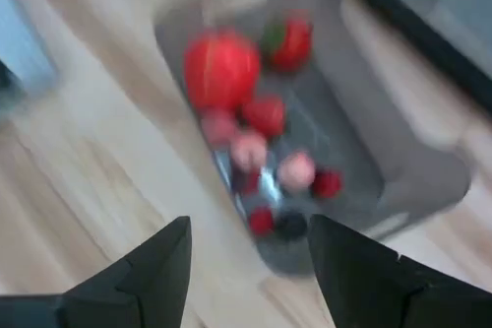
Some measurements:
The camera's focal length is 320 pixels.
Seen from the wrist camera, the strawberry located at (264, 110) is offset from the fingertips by 2.3 centimetres right.
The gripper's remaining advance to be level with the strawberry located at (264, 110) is 15.5 centimetres.
